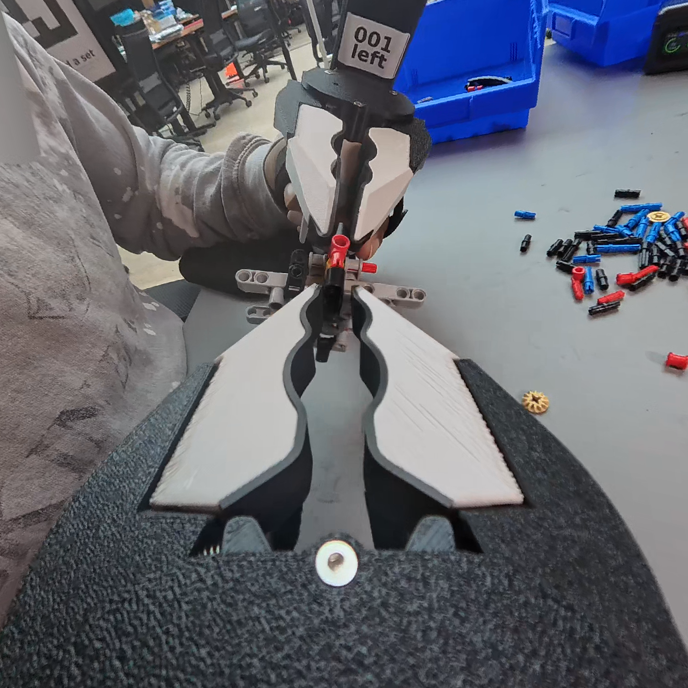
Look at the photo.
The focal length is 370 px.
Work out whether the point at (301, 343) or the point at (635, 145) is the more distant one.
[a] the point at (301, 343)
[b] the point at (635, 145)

b

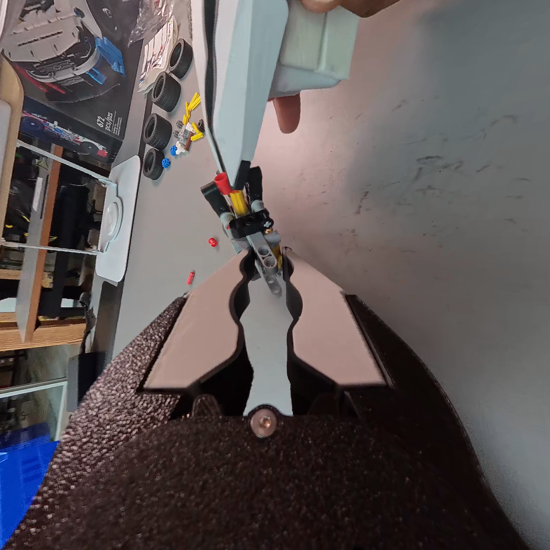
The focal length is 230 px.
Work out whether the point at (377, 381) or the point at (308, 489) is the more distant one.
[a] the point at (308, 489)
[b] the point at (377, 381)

b

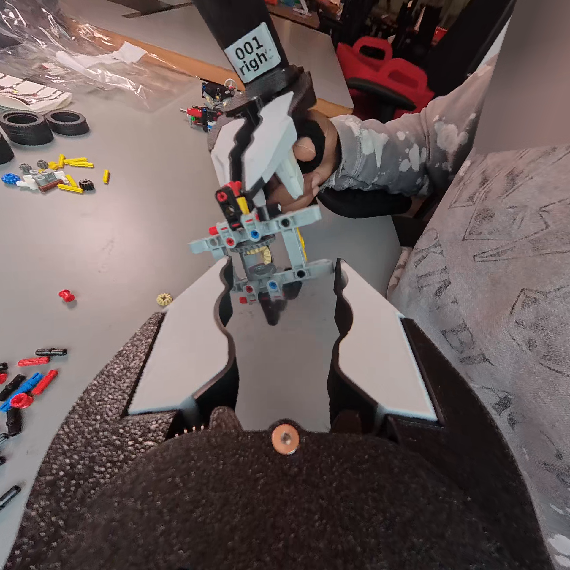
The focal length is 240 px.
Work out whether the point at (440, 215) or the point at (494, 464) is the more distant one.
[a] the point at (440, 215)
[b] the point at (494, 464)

a

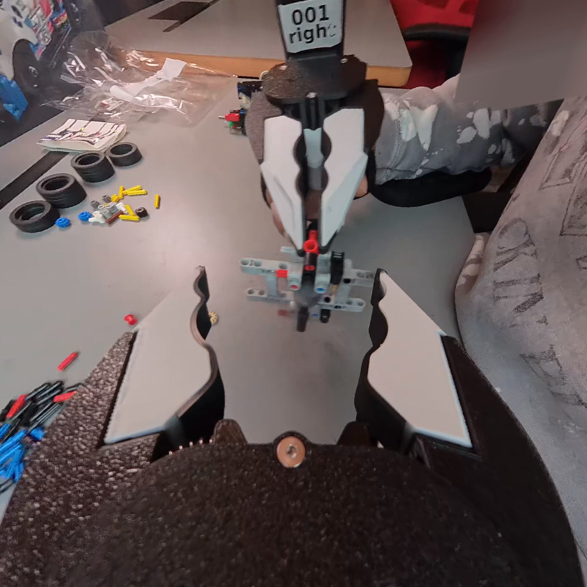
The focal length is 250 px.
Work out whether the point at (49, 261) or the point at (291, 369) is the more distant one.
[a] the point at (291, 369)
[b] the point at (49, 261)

b

